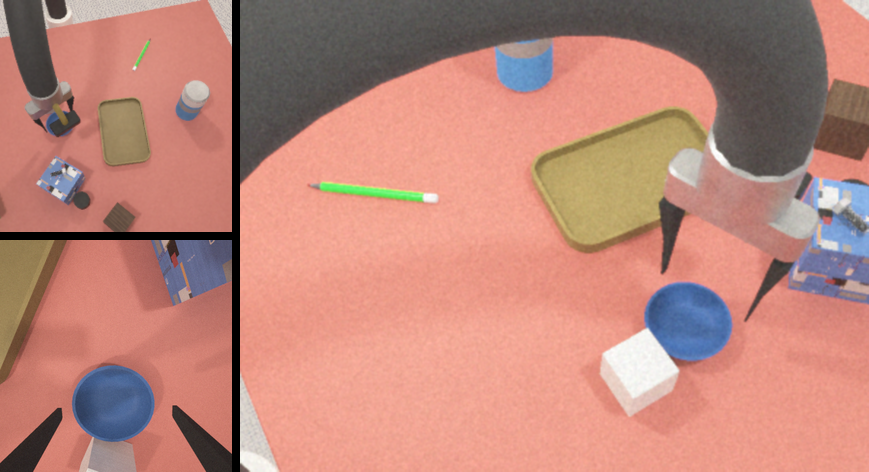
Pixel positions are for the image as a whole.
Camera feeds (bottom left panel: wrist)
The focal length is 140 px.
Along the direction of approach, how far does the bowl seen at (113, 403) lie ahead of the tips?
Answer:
roughly 4.7 cm
